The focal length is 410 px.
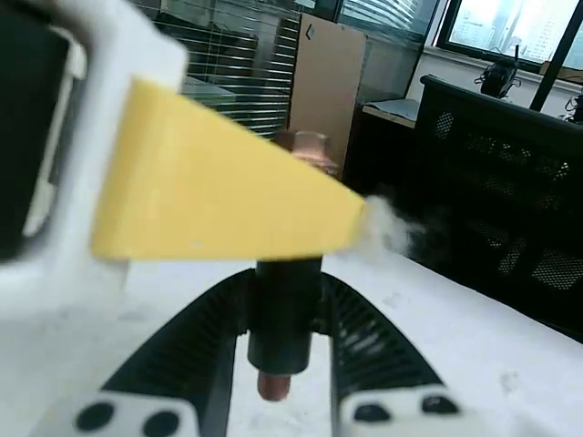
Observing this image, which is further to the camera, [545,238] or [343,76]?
[343,76]

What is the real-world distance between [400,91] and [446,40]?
0.269 meters

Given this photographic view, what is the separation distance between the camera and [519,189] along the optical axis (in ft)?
1.617

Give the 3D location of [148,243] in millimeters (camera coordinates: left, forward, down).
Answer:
(22, 60, 4)

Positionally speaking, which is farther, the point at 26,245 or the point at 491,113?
the point at 491,113

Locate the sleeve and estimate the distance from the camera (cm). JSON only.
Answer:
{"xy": [284, 310], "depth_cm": 11.7}

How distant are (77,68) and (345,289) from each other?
8.7cm

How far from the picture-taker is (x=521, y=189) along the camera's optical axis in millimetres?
491

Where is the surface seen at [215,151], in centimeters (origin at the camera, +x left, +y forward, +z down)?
(1.3, 6.5, -1.1)

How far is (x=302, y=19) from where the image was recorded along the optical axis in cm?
97.5

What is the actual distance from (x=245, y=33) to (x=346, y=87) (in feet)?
1.225

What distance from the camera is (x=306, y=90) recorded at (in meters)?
1.113

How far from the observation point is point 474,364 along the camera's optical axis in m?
0.328

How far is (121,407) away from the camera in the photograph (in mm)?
73

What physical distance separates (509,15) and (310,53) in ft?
3.360

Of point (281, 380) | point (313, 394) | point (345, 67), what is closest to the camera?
point (281, 380)

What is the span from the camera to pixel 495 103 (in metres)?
0.460

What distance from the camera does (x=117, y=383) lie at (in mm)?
80
